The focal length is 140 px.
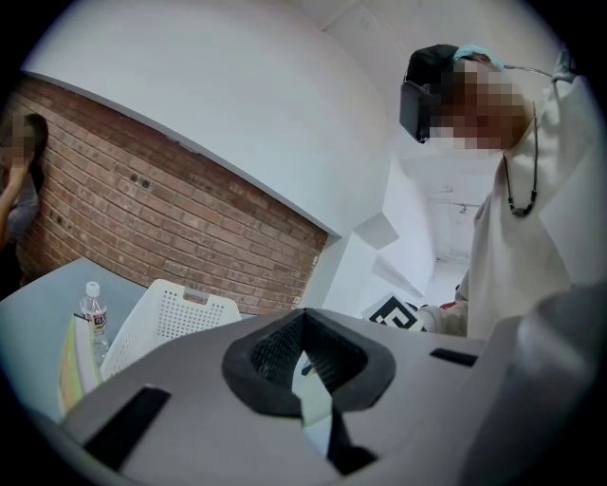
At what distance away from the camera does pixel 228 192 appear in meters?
0.621

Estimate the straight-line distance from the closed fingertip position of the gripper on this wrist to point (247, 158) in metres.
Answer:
0.627

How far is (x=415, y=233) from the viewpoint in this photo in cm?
190.8

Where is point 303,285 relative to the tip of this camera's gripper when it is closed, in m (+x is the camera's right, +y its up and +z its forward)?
(-0.012, -0.256, 0.869)

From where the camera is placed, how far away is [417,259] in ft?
7.204

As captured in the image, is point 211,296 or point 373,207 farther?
point 373,207

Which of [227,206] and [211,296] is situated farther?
[227,206]

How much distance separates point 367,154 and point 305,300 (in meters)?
1.206

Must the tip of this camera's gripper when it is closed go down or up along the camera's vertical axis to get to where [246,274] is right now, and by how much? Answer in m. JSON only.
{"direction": "down", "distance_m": 0.129}

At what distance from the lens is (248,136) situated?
507 mm

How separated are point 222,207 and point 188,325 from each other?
0.510m

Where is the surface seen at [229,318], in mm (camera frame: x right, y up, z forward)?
(-249, -259, 414)

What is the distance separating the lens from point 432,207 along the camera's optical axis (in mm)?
2279

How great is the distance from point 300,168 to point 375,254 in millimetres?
878

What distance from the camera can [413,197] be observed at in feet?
5.543

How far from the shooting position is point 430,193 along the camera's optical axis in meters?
2.009

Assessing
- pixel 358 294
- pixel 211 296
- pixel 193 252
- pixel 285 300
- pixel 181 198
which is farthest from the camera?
pixel 358 294

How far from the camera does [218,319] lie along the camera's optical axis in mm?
398

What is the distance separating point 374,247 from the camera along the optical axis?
3.518 feet

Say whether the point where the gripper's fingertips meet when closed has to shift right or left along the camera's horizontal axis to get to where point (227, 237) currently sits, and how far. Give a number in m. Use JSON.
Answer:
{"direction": "left", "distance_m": 0.387}

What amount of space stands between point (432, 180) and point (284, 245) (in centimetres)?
259.5

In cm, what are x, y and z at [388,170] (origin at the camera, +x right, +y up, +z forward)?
(55.8, 47.2, 81.6)

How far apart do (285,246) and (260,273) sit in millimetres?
215

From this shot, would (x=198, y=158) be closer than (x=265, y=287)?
Yes

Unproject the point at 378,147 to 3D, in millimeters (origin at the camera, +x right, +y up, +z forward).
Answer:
(674, 850, 1076)

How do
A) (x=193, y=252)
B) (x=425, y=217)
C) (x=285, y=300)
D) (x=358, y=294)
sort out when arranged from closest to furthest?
1. (x=193, y=252)
2. (x=285, y=300)
3. (x=358, y=294)
4. (x=425, y=217)

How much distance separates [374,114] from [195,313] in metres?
1.868
